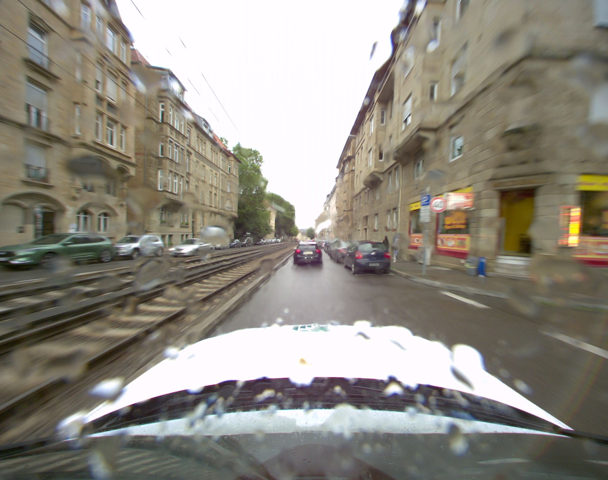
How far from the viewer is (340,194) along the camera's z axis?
51.3 metres

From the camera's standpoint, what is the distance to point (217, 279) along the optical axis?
28.9 feet

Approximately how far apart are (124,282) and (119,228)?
50.9 feet

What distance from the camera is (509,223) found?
12.5 metres

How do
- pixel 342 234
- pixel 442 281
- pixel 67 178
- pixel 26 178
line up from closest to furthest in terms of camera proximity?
pixel 442 281 → pixel 26 178 → pixel 67 178 → pixel 342 234

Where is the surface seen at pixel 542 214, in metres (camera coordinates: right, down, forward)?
(7.81, -0.81, 7.59)

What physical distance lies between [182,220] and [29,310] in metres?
27.5

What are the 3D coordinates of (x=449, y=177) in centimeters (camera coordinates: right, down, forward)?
(685, -294, 1105)

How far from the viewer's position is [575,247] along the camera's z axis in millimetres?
7707

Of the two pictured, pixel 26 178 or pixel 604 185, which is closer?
pixel 604 185

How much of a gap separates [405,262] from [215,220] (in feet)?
113

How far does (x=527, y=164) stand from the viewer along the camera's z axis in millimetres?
7671

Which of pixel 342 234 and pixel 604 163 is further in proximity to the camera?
pixel 342 234

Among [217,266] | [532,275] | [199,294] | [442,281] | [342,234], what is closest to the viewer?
[199,294]

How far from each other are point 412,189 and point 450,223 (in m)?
4.46

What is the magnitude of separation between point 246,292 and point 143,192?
76.6ft

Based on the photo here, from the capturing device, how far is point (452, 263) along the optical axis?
34.7ft

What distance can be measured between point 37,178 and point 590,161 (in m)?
26.2

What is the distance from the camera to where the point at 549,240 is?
7473 millimetres

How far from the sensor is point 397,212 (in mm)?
18128

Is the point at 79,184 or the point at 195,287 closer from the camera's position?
the point at 195,287

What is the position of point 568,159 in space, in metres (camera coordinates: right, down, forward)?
(8.44, -2.52, 7.37)

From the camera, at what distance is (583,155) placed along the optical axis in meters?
7.42
